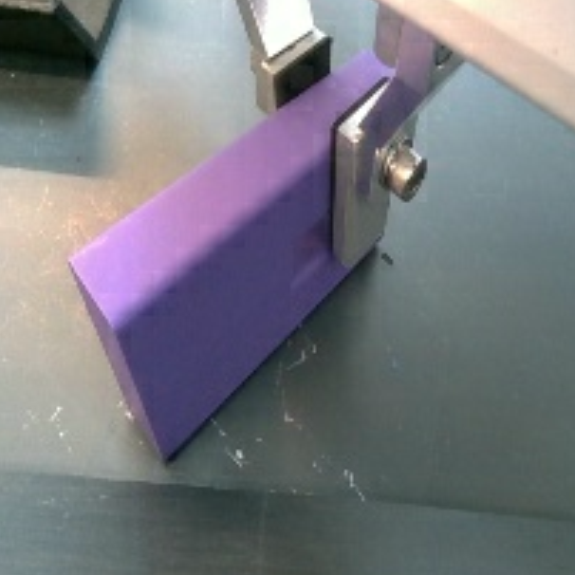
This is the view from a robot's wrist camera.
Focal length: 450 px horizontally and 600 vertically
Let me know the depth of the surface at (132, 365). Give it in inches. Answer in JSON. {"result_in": 4.3}
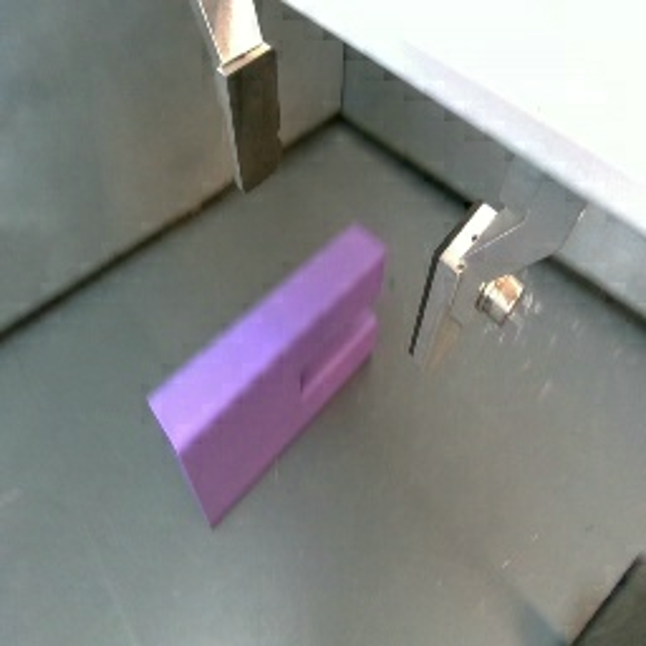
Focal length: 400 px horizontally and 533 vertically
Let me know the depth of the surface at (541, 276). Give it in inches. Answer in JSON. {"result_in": 9.2}
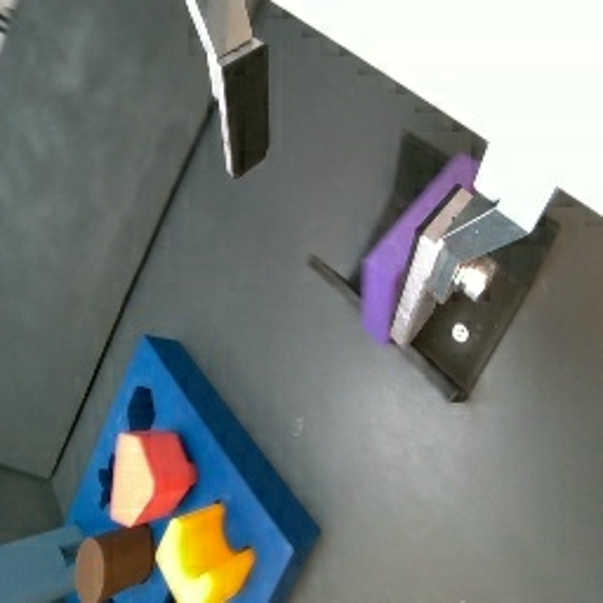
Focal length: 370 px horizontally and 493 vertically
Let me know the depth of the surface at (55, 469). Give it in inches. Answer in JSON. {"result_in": 20.4}
